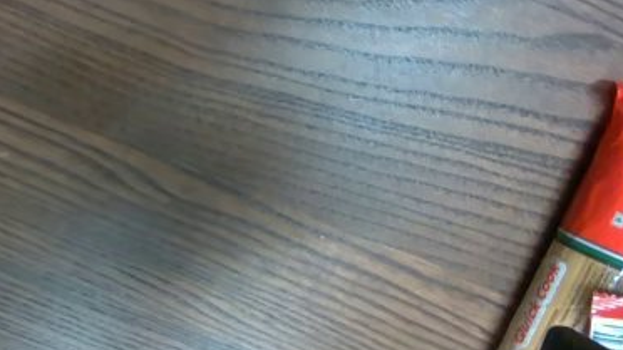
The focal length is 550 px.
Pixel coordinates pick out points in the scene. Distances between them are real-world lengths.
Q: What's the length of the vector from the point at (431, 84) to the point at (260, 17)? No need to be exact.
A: 8 cm.
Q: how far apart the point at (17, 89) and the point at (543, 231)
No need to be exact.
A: 24 cm.
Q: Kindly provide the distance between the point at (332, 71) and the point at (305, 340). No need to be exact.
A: 13 cm.
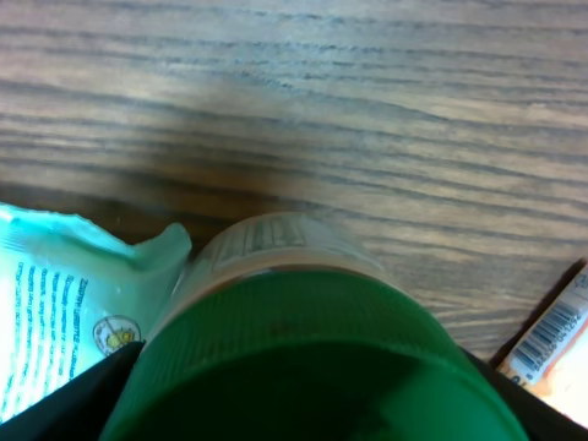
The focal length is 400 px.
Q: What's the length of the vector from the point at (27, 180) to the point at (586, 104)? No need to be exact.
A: 18 cm.
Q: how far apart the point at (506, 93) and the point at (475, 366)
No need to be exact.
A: 9 cm.
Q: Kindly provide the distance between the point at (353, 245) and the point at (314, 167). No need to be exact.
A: 3 cm.
